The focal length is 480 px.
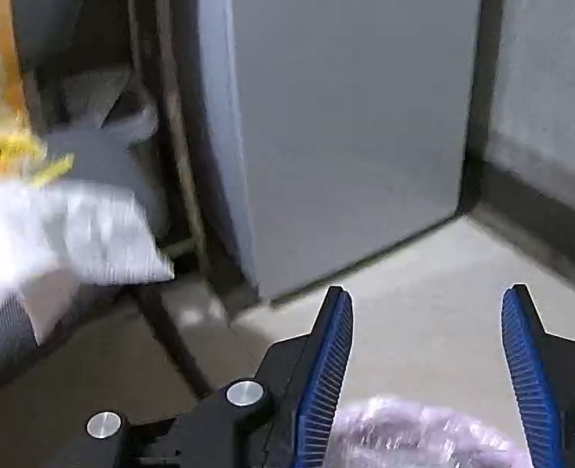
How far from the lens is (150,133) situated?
0.811m

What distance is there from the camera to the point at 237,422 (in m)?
0.077

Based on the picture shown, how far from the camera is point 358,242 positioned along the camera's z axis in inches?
37.40

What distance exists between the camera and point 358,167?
2.787 feet

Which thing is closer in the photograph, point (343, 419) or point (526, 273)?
point (343, 419)

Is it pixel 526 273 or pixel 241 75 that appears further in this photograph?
pixel 526 273

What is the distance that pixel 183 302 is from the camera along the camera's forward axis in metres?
0.955

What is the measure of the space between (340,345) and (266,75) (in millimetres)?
618

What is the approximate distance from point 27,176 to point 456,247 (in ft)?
2.818

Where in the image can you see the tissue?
(26, 241)

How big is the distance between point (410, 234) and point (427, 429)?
66.7cm

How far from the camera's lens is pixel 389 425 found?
407mm

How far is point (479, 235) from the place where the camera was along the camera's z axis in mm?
1032

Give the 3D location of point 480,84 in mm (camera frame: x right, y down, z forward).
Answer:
(417, -330, 967)

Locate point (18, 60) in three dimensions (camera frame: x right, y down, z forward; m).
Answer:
(-0.357, -0.196, 0.518)

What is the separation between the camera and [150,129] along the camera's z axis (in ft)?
2.649

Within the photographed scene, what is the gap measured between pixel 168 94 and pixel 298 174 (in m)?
0.258

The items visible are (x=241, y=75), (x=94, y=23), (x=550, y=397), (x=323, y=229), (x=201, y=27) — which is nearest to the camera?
(x=550, y=397)
